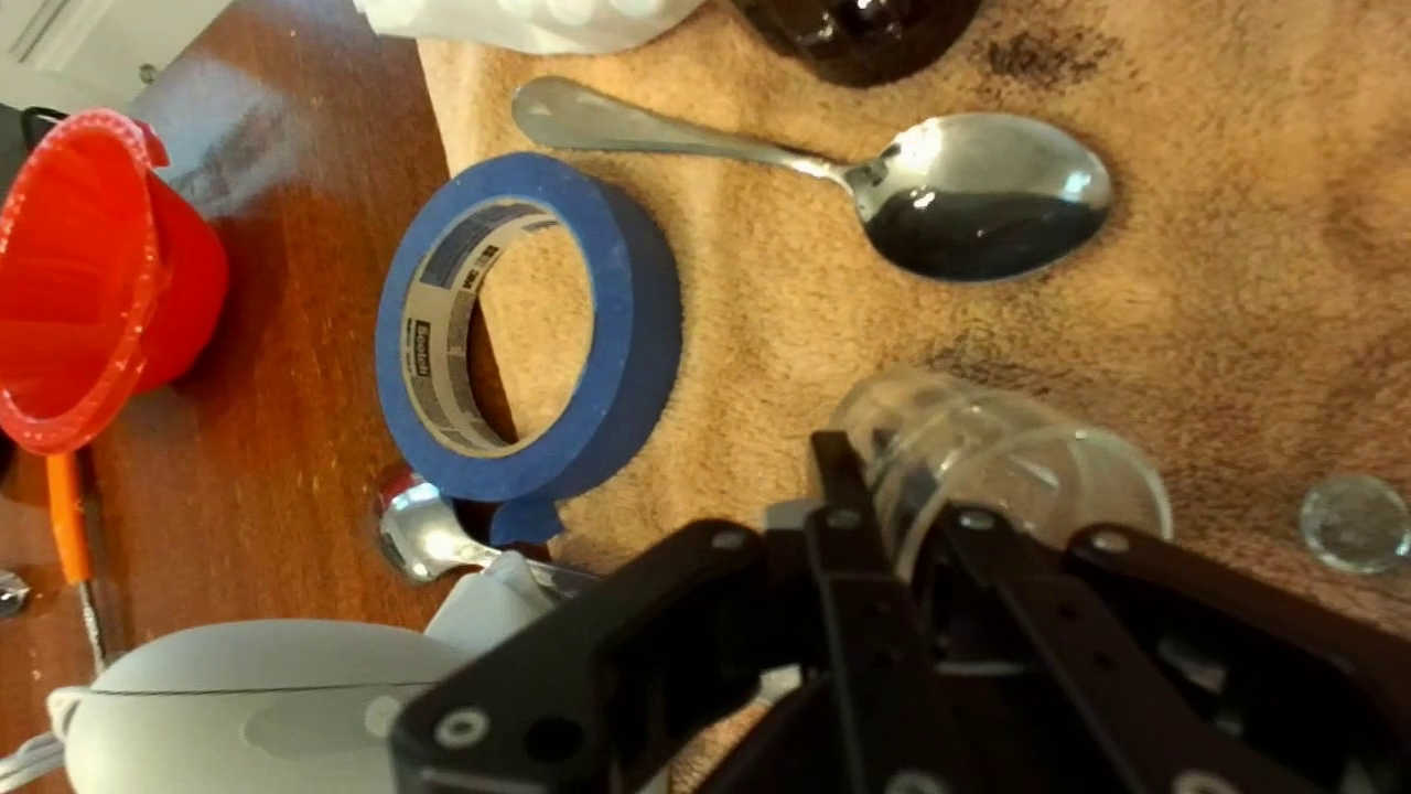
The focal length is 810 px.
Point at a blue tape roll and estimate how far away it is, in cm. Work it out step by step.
Location: (516, 194)
Edges: (408, 460), (642, 208)
Size in the image = √((642 − 408)² + (460 − 208)²) = 344 px
Physical size ≈ 11.0 cm
Depth = focal length × physical size / size in the image = 810 × 11.0 / 344 = 25.9 cm
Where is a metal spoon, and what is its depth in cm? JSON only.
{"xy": [428, 547], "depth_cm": 27.3}
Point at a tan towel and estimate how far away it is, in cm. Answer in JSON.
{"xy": [1213, 334], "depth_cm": 17.8}
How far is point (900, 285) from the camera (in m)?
0.213
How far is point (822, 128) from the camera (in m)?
0.230
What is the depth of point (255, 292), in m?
0.360
